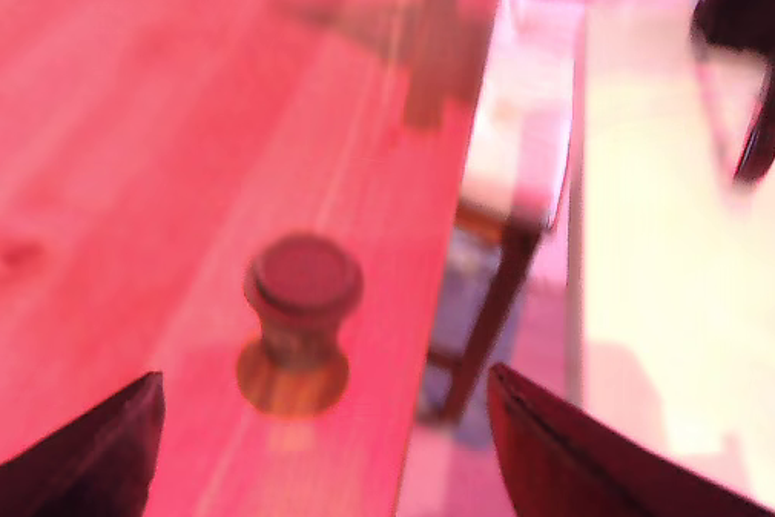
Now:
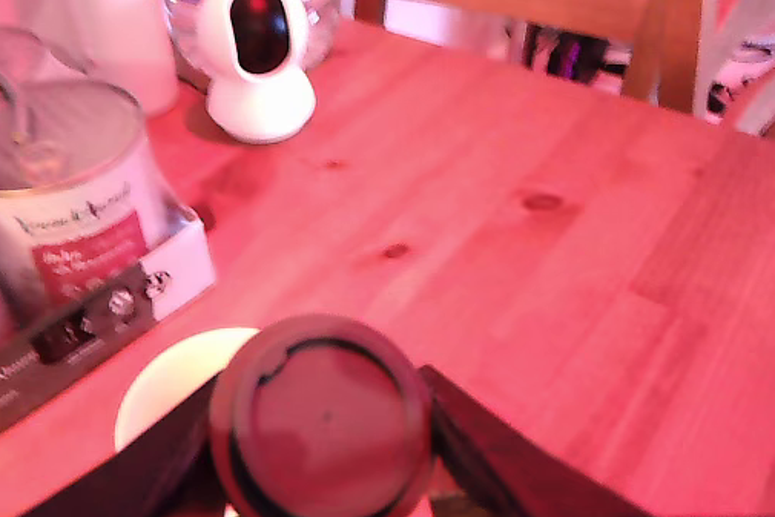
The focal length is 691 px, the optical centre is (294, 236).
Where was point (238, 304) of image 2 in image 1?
out of view
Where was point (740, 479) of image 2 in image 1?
[109, 40]
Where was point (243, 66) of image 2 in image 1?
out of view
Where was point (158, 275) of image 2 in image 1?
out of view
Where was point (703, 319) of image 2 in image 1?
out of view
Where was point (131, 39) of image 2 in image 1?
out of view
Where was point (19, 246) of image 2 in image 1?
out of view
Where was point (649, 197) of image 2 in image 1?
out of view
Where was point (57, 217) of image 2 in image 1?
out of view
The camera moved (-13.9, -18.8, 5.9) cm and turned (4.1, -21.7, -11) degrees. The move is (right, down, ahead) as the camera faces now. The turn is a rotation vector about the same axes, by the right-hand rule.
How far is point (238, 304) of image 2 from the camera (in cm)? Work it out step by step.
Match in image 1: out of view, so can't triangulate
Estimated depth ≈ 41.2 cm
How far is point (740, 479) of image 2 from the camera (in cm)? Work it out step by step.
Match in image 1: (109, 40)
Lens distortion: small
Without the rotation = (109, 40) rotated by (-4.1, 21.7, 11) degrees = (409, 90)
Disparity in y = 90 - 479 = -389 px
Pixels from centre = 90 - 236 = -146 px
Depth = (focal length · move down - pixels from centre · move ahead) / disparity = (691 · (-18.8) - (-146) · 5.9) / (-389) = (-12990.8 - (-861.4)) / (-389) = -12129.4 / (-389) = 31.2 cm
